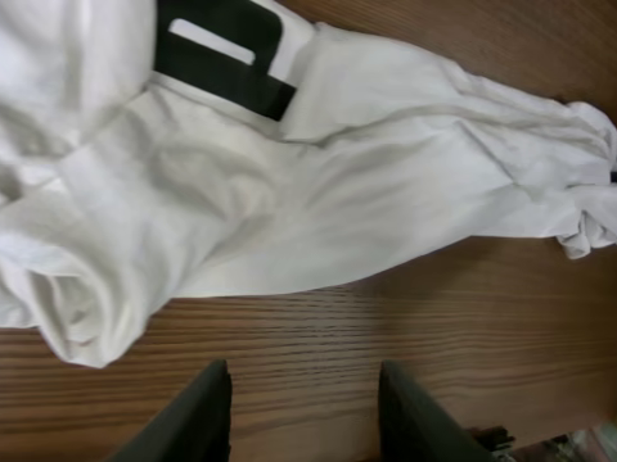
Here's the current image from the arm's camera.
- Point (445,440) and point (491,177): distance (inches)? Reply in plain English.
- Roughly 11 inches in a straight line.
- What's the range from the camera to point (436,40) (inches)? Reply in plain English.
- The depth is 11 inches.
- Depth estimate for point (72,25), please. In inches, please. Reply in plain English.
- The depth is 7 inches.
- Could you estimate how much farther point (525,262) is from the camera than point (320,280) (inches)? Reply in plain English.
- Approximately 5 inches.
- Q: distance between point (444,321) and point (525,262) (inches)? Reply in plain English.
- It comes to 4 inches.
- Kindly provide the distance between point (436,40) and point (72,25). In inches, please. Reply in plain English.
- approx 8 inches
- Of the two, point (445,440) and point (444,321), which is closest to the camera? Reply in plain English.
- Point (445,440) is closest.
